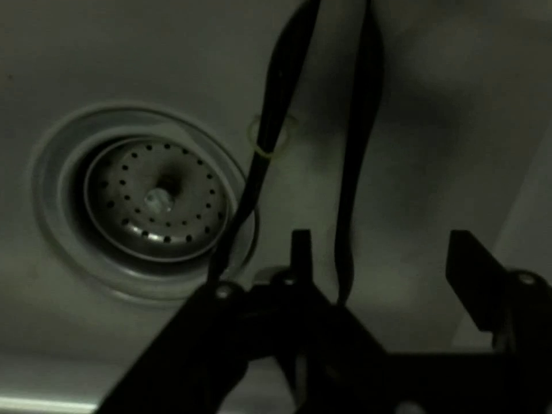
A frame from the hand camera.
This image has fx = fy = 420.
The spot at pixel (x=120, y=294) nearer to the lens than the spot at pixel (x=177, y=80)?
no
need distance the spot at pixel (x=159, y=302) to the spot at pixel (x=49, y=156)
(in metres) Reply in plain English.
From the spot at pixel (x=159, y=302) to the spot at pixel (x=49, y=156) it is 0.097 m.
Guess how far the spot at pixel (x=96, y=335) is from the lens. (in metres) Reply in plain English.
The photo places the spot at pixel (x=96, y=335) at a depth of 0.261 m.
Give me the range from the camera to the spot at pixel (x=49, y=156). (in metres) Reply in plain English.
In camera coordinates, the spot at pixel (x=49, y=156) has a depth of 0.216 m.
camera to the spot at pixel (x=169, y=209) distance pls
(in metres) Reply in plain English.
The distance between the camera and the spot at pixel (x=169, y=209) comes out to 0.227 m.
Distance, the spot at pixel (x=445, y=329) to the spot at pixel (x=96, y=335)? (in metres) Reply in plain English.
Between the spot at pixel (x=445, y=329) and the spot at pixel (x=96, y=335), the distance is 0.210 m.
